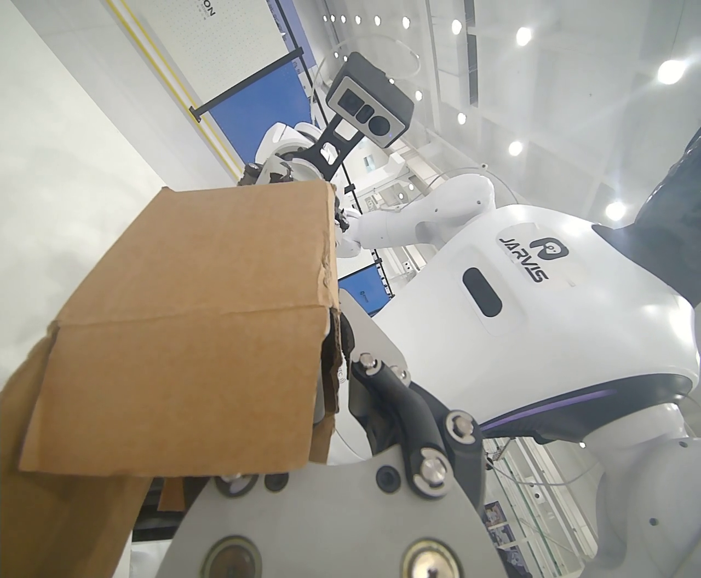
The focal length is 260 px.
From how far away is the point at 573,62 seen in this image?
9.699 feet

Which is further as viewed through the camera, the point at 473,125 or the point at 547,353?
the point at 473,125

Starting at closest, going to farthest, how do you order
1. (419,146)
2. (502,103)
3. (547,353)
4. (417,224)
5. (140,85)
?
(547,353)
(417,224)
(140,85)
(502,103)
(419,146)

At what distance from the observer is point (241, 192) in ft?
0.368

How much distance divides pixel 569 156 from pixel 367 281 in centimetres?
349.1

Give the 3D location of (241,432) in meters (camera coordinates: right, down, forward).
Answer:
(-0.020, 0.029, 0.055)

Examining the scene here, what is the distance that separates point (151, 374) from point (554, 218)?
40.0 centimetres

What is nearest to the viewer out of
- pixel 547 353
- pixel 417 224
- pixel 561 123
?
pixel 547 353

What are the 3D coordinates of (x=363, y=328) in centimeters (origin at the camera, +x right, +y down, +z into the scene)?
(1.1, 1.3, 10.3)

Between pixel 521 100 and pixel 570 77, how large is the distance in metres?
0.770

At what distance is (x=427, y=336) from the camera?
335 mm

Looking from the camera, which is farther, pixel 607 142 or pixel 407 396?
pixel 607 142

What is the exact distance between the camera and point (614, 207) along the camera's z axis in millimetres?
3425

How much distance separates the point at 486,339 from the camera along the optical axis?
276mm

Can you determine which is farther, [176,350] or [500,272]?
[500,272]

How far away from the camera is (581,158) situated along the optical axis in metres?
3.497

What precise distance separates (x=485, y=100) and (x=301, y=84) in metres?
3.818

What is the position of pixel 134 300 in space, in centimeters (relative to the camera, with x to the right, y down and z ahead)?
(-5.4, 0.2, 6.9)

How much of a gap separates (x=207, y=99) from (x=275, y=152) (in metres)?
2.967

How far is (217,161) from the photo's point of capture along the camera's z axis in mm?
2572

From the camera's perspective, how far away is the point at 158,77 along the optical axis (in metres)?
2.052

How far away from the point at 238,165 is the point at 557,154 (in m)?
4.533

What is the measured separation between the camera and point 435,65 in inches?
183.00
